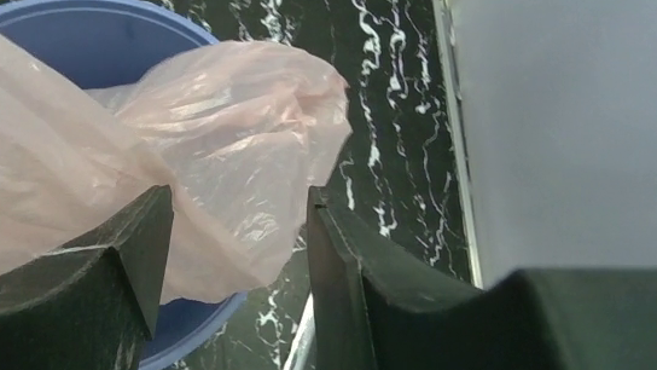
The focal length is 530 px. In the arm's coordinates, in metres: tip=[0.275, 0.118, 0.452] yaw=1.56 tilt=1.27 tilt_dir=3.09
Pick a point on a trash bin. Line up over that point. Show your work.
Trash bin: at (97, 35)
Spot straight below the gripper: (192, 311)
Offset right in the image ≈ -0.082 m
Offset up in the image ≈ 0.170 m
Image right, in the arm's axes = (cos(yaw), sin(yaw)) = (cos(1.56), sin(1.56)) = (0.011, 1.000)
Image up, in the arm's axes = (-sin(yaw), cos(yaw)) = (-1.000, 0.011)
Move = offset right × image right + offset up × image up = -0.082 × (0.011, 1.000) + 0.170 × (-1.000, 0.011) = (-0.171, -0.080) m
Target = tip + move = (0.275, 0.118) + (-0.171, -0.080) = (0.104, 0.038) m
Length of the move = √((-0.171)² + (-0.080)²) = 0.189 m
Lined up before the move (within 0.02 m)? 0.189 ≥ 0.02, so no
